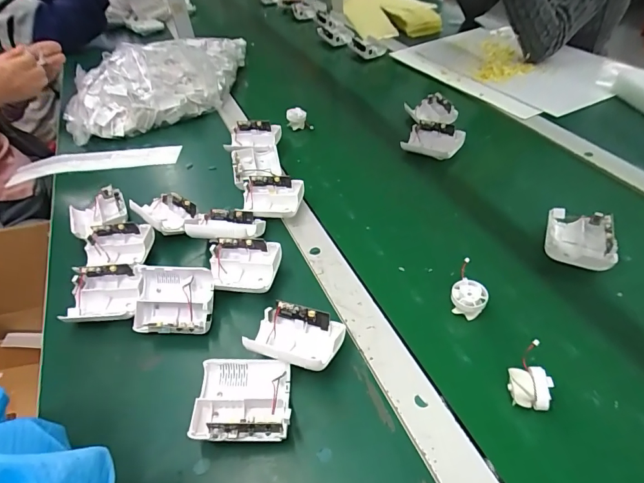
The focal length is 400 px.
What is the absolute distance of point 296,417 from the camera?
352mm

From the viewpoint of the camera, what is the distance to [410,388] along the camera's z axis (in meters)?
0.36

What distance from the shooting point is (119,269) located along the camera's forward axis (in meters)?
0.45

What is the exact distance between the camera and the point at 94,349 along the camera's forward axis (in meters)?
0.42

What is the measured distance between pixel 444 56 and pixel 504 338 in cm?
80.0

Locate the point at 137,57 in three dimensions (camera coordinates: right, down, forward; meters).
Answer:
(-0.352, -0.350, 0.761)

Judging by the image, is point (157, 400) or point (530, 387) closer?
point (530, 387)

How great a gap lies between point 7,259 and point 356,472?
0.78 meters

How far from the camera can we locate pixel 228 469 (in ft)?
1.08

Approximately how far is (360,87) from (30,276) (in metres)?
0.91

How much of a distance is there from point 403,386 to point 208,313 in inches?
8.18

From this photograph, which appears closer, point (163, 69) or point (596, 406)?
point (596, 406)

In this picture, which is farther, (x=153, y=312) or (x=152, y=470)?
(x=153, y=312)

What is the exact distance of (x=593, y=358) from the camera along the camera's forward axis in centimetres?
37.6

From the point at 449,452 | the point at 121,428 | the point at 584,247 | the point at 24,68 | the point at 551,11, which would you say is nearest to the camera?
the point at 449,452

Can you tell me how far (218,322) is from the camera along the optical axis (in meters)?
0.44

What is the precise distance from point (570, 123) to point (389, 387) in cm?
65.8

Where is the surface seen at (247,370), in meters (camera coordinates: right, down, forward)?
(-0.069, 0.120, 0.369)

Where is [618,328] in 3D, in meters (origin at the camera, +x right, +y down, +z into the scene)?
(0.297, 0.088, 0.400)

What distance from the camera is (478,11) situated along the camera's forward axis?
106.4cm

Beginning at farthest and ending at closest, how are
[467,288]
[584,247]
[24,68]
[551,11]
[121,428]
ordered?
1. [551,11]
2. [24,68]
3. [584,247]
4. [467,288]
5. [121,428]

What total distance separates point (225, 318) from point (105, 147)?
1.488ft

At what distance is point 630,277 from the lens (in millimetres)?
447
